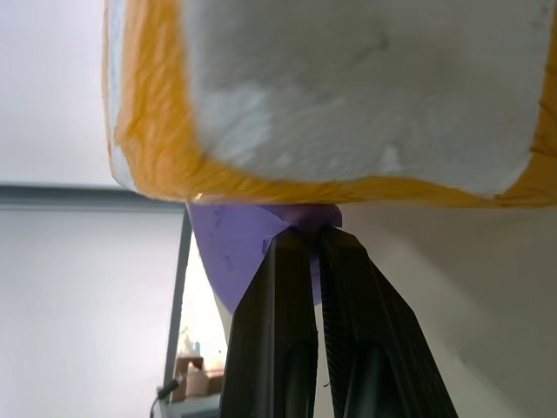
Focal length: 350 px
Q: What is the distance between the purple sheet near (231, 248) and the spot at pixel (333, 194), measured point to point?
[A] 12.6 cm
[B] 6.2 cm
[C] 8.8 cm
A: [B]
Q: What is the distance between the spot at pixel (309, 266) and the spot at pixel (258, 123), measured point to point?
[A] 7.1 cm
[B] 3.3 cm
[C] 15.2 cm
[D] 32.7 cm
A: [B]
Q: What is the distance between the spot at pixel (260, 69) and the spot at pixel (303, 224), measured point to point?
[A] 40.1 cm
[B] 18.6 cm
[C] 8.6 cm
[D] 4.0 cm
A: [D]
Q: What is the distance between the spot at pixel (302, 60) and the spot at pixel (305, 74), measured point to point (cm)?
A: 0.3 cm
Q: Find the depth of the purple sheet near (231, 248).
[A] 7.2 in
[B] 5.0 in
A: [B]
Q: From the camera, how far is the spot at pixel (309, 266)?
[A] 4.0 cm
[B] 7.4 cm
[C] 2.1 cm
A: [B]
